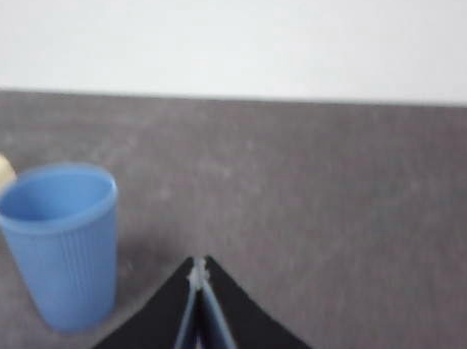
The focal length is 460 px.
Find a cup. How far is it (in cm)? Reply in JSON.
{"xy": [56, 214], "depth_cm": 36.2}
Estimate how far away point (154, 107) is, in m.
0.766
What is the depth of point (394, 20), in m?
0.678
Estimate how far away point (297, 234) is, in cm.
44.1
